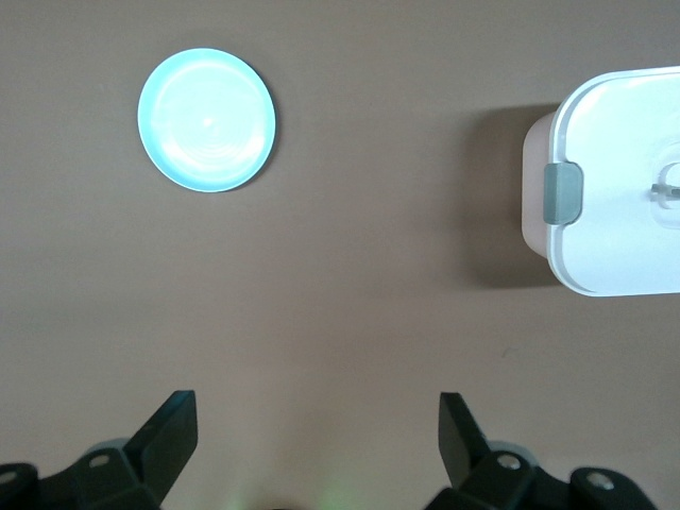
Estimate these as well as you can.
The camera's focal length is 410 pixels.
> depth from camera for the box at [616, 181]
Looking through the camera, the box at [616, 181] is about 431 millimeters away.
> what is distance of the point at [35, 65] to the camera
The distance from the camera to the point at [35, 65] comes out to 554 millimeters.
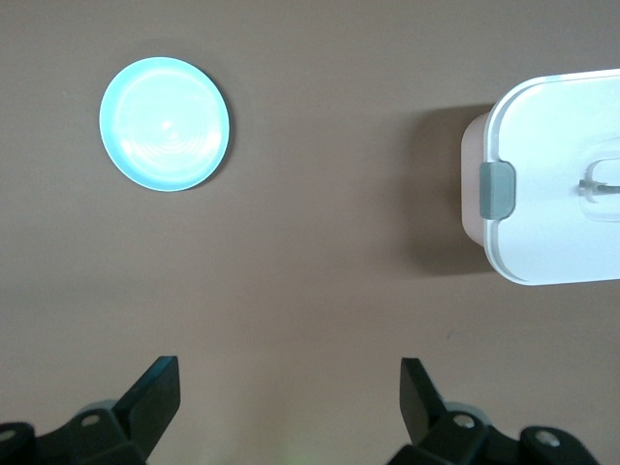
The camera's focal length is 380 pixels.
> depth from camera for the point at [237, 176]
Looking through the camera, the point at [237, 176] is about 565 millimeters away.
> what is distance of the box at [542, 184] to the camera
The distance from the camera to the box at [542, 184] comes out to 421 millimeters.
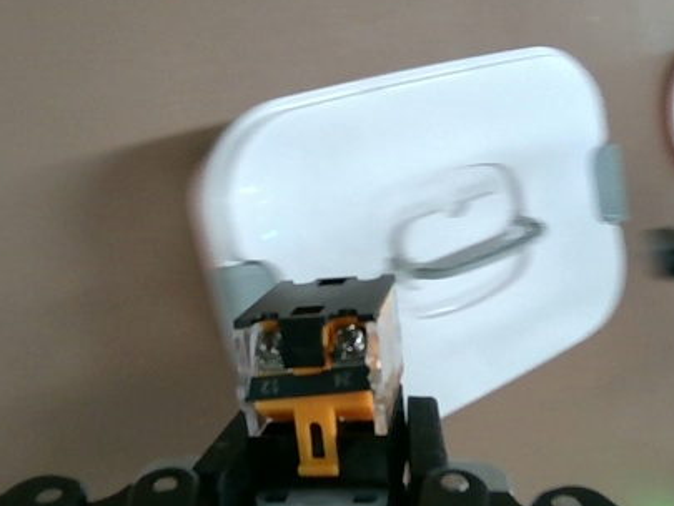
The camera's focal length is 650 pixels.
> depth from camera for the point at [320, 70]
Looking through the camera, the point at [320, 70] is about 547 millimeters away.
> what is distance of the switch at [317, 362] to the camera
The distance from the camera to the switch at [317, 362] comes out to 125 millimeters.
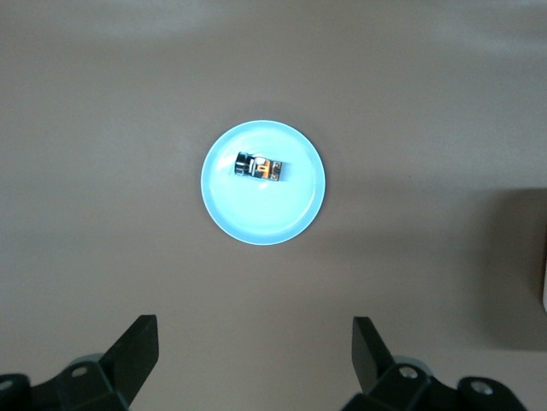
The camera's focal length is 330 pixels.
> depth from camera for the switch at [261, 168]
Looking through the camera, the switch at [261, 168] is about 477 millimeters away.
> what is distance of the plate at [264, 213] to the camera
The distance from the camera to the plate at [264, 213] comes out to 514 millimeters.
